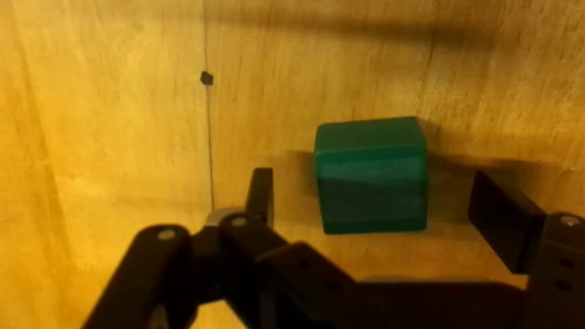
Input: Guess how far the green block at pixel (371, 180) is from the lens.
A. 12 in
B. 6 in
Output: B
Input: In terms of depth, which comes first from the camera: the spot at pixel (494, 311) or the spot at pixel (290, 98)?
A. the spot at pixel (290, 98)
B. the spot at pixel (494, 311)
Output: B
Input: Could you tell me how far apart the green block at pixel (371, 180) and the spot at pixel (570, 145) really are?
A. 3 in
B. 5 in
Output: A
